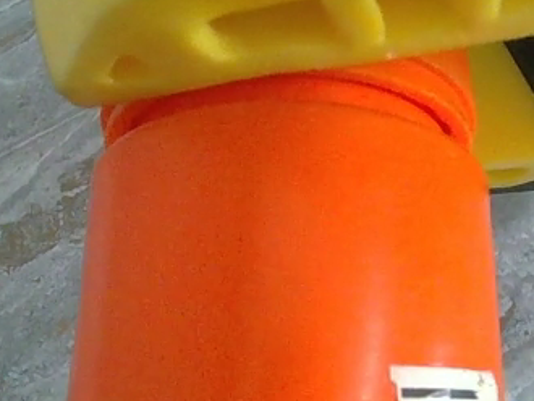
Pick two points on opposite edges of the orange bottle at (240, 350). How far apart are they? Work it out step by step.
Physical span ≈ 4.6 cm
Edges: (77, 355), (499, 343)
Span in pixels = √((499 - 77)² + (355 - 343)²) = 422 px
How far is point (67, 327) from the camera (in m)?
0.296
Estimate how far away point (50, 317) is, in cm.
29.9
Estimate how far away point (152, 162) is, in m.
0.068
